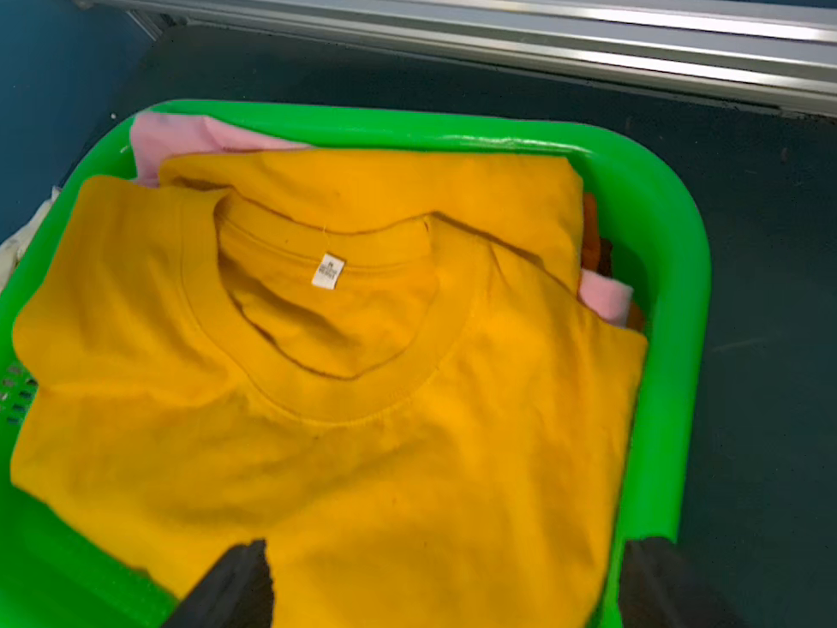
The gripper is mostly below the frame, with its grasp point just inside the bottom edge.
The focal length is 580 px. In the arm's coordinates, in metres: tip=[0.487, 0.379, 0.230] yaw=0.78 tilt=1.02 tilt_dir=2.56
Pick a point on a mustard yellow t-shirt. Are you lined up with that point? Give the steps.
Mustard yellow t-shirt: pixel (391, 423)
Going straight down, the gripper lands at: (551, 613)
Gap right in the image ~ -0.067 m
Gap up in the image ~ 0.070 m
Image right, in the arm's axes = (cos(yaw), sin(yaw)) = (cos(0.78), sin(0.78)) = (0.711, 0.703)
Image up, in the arm's axes = (-sin(yaw), cos(yaw)) = (-0.703, 0.711)
Move = gap right * image right + gap up * image up = -0.067 * (0.711, 0.703) + 0.070 * (-0.703, 0.711) = (-0.097, 0.003) m
Target = tip + move = (0.487, 0.379) + (-0.097, 0.003) = (0.390, 0.382) m
Distance to move = sqrt((-0.097)**2 + 0.003**2) = 0.097 m
Lined up (within 0.02 m)? 0.097 >= 0.02, so no
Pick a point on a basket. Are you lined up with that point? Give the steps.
Basket: pixel (20, 573)
Going straight down, the gripper lands at: (551, 613)
Gap right in the image ~ -0.255 m
Gap up in the image ~ 0.015 m
Image right, in the arm's axes = (cos(yaw), sin(yaw)) = (cos(0.78), sin(0.78)) = (0.711, 0.703)
Image up, in the arm's axes = (-sin(yaw), cos(yaw)) = (-0.703, 0.711)
Move = gap right * image right + gap up * image up = -0.255 * (0.711, 0.703) + 0.015 * (-0.703, 0.711) = (-0.192, -0.169) m
Target = tip + move = (0.487, 0.379) + (-0.192, -0.169) = (0.295, 0.210) m
Distance to move = sqrt((-0.192)**2 + (-0.169)**2) = 0.256 m
Lined up (within 0.02 m)? 0.256 >= 0.02, so no
